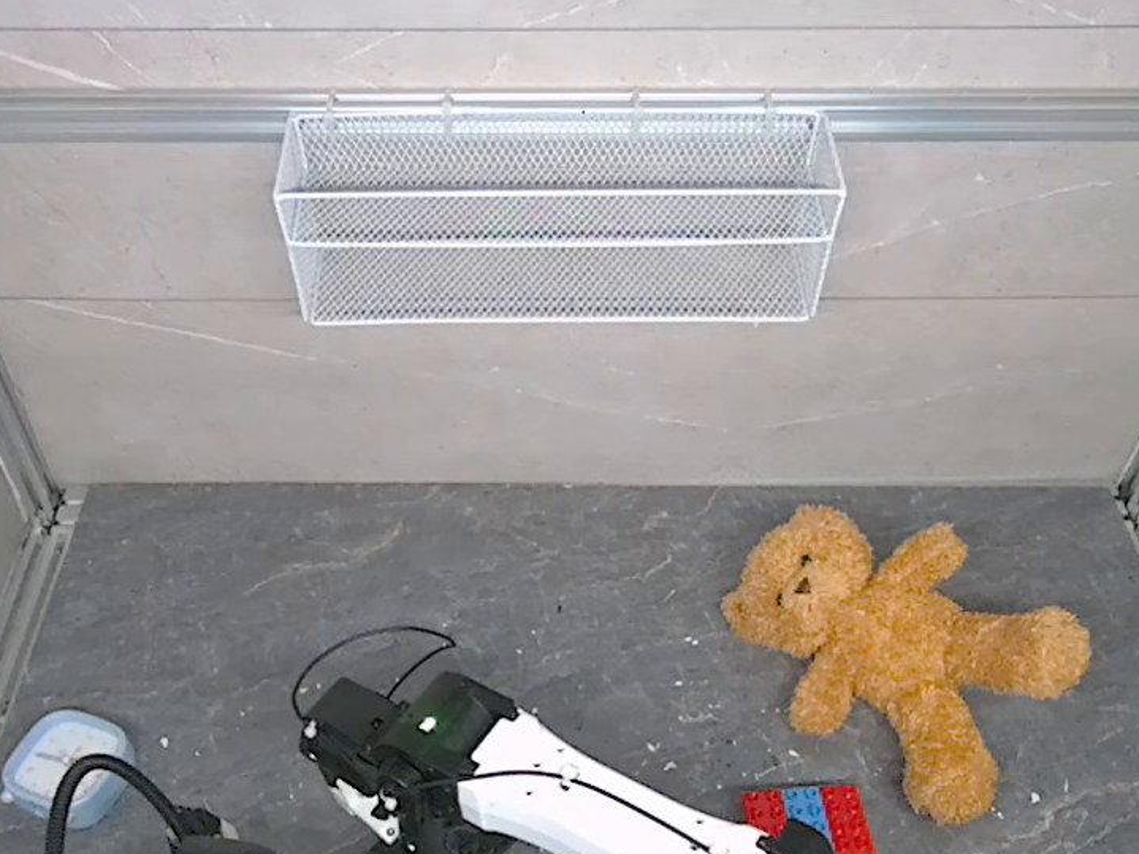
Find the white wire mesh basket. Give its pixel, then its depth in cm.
(716, 230), 90.0 cm
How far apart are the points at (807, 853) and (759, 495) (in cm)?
65.1
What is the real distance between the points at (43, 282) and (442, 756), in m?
0.68
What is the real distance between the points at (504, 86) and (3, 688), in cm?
71.3
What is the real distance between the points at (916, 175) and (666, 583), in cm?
43.4
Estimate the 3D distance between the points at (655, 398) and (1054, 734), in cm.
49.5
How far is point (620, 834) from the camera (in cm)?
65.7
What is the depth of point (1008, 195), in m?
1.01
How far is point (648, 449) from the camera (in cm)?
122.0
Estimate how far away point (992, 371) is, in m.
1.15
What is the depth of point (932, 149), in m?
0.98
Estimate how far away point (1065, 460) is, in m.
1.26
